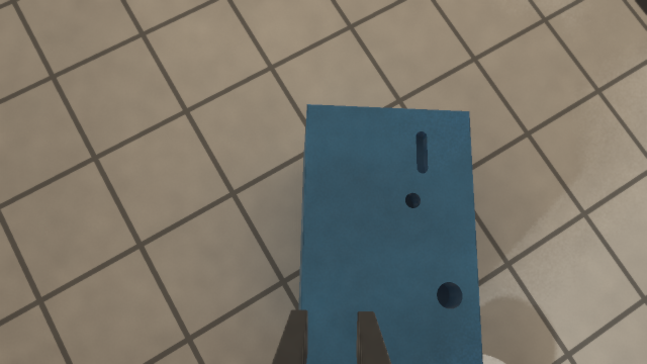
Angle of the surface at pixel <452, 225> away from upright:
90 degrees
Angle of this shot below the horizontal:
77 degrees
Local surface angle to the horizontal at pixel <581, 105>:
0 degrees
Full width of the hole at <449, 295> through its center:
1 centimeter
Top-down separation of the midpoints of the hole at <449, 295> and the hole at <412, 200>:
4 centimeters
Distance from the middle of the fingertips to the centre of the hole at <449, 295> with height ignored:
4 centimeters
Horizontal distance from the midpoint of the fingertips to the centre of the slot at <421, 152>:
7 centimeters
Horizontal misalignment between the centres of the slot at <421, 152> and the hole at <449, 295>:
5 centimeters
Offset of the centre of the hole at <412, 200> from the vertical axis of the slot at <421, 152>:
2 centimeters
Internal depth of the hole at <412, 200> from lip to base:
1 centimeter
